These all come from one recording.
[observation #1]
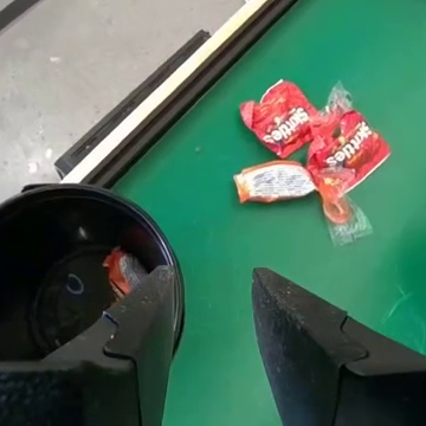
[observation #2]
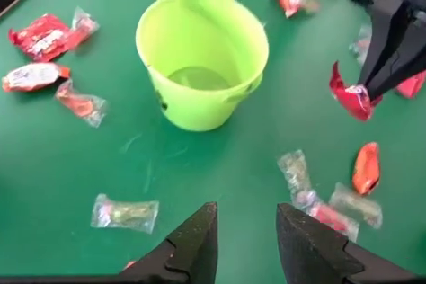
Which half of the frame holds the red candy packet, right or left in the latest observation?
right
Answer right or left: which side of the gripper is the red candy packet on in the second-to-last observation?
right
